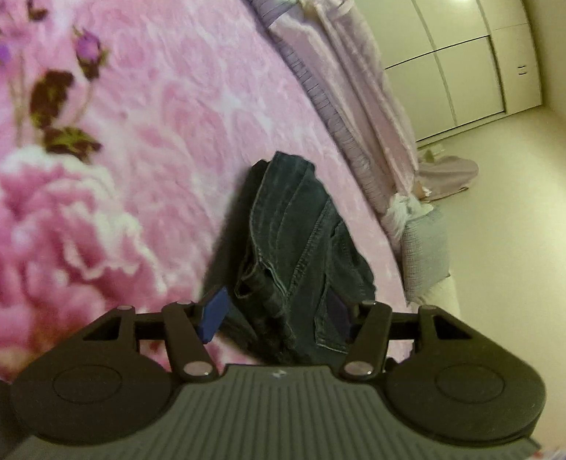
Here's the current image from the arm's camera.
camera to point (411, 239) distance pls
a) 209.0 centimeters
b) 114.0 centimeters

b) 114.0 centimeters

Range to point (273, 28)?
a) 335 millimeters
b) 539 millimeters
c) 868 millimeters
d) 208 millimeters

b) 539 millimeters

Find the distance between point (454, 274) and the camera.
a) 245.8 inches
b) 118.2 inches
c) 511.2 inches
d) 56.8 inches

d) 56.8 inches

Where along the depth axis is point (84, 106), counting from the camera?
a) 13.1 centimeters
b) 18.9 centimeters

a) 13.1 centimeters

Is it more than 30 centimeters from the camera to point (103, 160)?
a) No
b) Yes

a) No

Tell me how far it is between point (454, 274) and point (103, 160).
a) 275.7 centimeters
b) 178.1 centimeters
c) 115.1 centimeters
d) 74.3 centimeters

b) 178.1 centimeters

